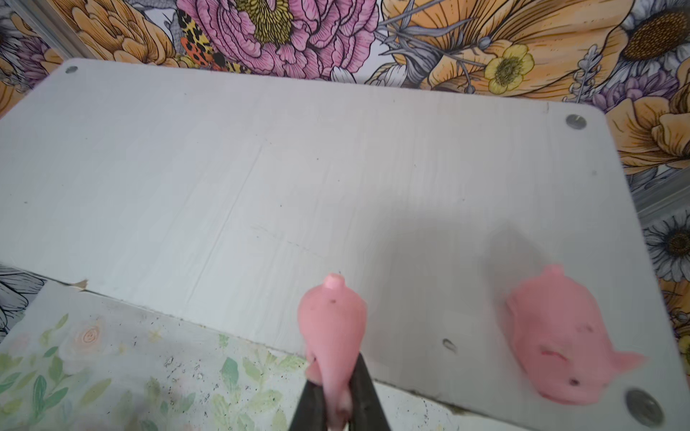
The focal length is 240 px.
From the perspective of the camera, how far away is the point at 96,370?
0.456 m

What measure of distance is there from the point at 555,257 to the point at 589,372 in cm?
6.2

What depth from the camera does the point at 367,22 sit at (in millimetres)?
349

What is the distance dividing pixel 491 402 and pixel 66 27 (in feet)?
2.903

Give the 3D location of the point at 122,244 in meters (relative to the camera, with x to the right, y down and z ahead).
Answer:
(-0.139, 0.010, 0.156)

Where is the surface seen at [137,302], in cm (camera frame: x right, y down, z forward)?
(-11.5, 4.0, 13.9)

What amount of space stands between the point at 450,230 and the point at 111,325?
0.657 meters

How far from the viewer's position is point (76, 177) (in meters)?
0.185

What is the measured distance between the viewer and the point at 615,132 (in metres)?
0.380

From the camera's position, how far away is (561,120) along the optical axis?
0.170m

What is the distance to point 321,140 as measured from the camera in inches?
7.13

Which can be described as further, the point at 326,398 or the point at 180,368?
the point at 180,368

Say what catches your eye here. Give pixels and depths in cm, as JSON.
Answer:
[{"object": "shelf", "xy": [261, 168], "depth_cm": 17.4}, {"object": "resting pig", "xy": [560, 336], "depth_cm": 9.2}]

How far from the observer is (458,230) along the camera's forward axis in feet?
0.464

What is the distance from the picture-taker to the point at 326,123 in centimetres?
18.9

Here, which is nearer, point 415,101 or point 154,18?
point 415,101

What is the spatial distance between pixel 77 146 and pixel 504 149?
333 millimetres

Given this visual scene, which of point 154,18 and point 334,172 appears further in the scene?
point 154,18
